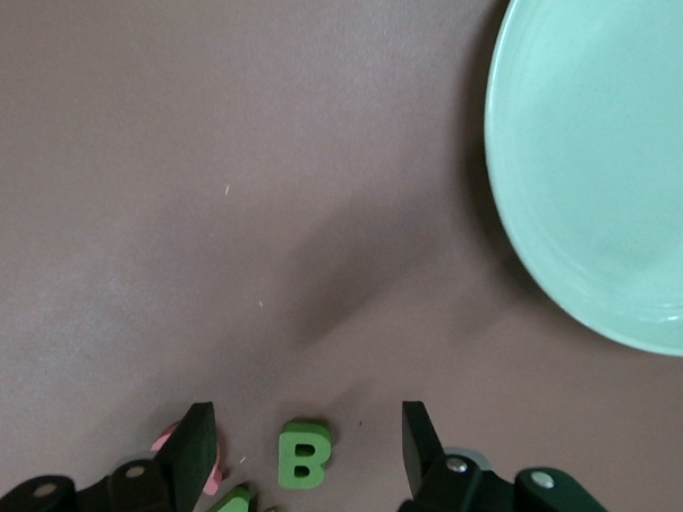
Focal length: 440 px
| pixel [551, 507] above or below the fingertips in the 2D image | below |
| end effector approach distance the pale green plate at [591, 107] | 1.2 in |
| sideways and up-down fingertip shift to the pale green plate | 4.6 in to the right; 4.7 in up |
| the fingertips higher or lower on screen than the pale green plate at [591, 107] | lower |
